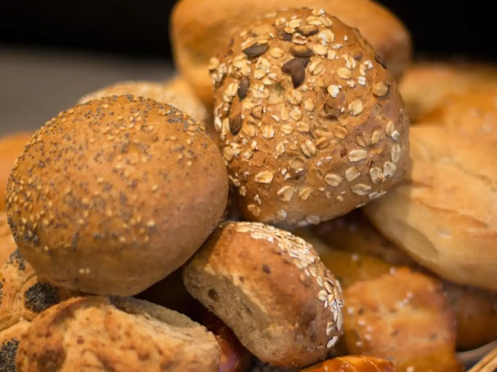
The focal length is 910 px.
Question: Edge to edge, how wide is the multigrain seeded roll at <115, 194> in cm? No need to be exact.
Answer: 8cm

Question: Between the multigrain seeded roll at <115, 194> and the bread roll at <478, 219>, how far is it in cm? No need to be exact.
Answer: 17cm

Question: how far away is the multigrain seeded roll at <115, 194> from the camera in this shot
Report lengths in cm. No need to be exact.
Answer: 34cm

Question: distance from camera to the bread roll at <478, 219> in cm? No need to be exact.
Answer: 41cm

